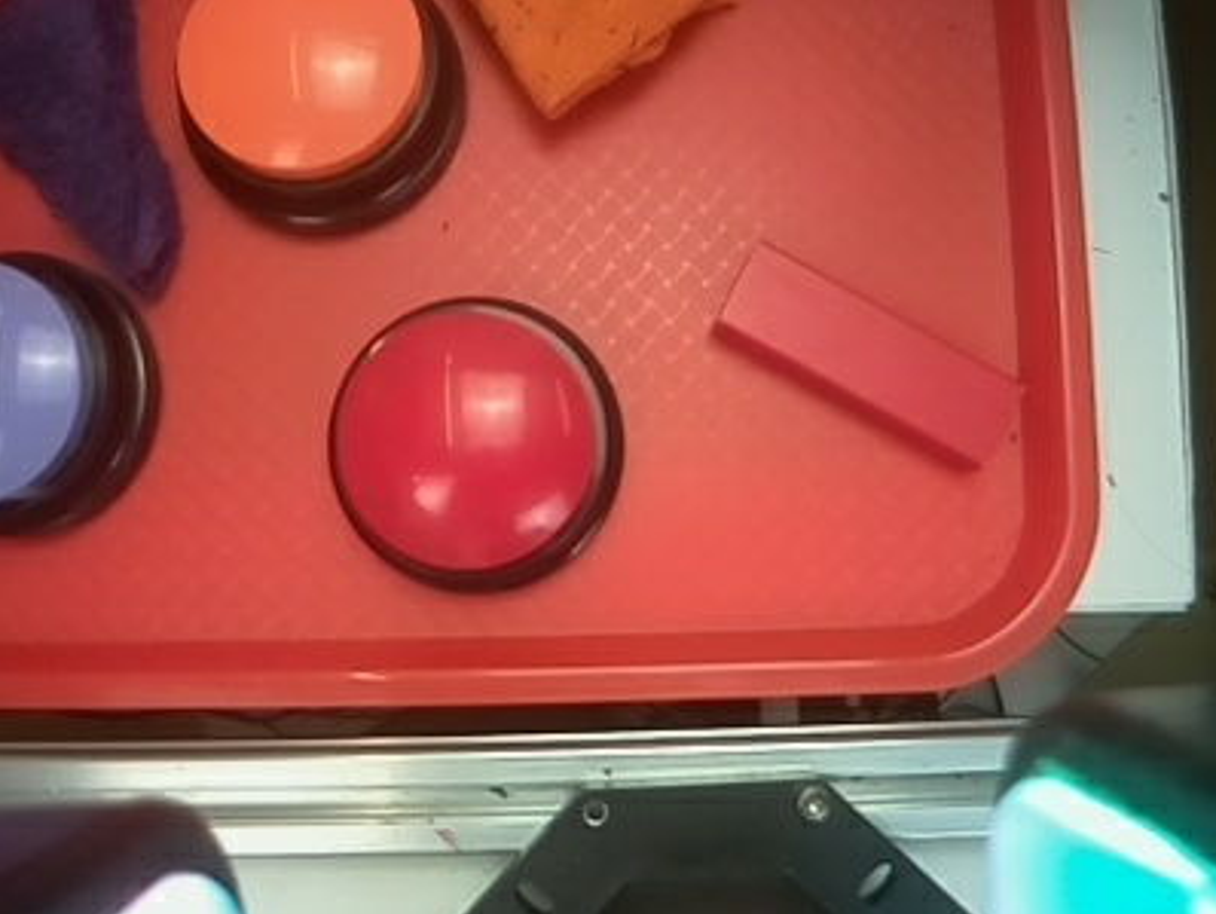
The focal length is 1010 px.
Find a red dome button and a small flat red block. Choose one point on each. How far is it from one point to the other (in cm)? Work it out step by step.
Red dome button: at (472, 435), depth ≈ 28.8 cm
Small flat red block: at (866, 353), depth ≈ 29.8 cm
Offset in the image plane ≈ 11.8 cm
Depth offset = 29.8 − 28.8 = 1.0 cm
Distance = √(offset in the image plane² + depth offset²) = √(11.8² + 1.0²) = 11.8 cm
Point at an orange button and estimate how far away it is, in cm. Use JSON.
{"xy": [313, 62], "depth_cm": 28.7}
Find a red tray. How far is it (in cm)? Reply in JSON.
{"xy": [924, 582], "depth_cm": 31.5}
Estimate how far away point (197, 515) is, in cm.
31.4
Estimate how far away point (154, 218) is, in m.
0.309
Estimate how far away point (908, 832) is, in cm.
29.7
